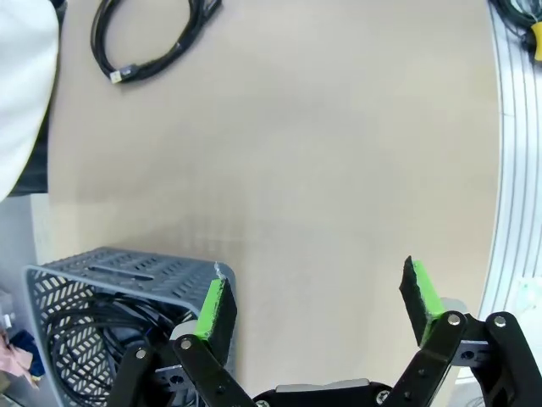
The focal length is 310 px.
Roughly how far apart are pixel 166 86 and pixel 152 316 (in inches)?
10.50

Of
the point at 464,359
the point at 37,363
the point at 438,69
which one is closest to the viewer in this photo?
the point at 464,359

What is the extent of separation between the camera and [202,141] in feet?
1.08

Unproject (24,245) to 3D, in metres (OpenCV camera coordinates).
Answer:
(-1.584, 0.238, 1.498)

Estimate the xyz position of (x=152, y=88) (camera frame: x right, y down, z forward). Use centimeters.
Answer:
(-14.2, -14.2, 32.8)

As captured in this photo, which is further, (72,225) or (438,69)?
(72,225)

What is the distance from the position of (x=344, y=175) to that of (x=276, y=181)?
0.07m

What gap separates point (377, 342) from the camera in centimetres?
33.4

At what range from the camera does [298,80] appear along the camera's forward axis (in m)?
0.31

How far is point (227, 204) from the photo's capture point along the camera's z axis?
0.34 m

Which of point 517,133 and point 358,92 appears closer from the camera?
point 358,92

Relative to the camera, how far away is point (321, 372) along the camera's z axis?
0.35 metres

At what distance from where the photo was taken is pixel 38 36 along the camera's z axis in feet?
0.98

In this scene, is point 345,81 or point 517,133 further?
point 517,133

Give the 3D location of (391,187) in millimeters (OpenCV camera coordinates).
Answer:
(127, -22, 310)

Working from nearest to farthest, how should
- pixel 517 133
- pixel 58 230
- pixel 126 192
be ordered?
1. pixel 126 192
2. pixel 58 230
3. pixel 517 133

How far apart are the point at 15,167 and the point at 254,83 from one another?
378mm

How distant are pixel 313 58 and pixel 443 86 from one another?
149mm

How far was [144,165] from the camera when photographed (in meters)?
0.34

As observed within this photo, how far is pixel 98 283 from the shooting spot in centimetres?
22.8

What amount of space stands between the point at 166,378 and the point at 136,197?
11.73 inches

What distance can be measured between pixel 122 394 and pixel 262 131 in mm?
285

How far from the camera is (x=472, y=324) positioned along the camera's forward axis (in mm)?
88
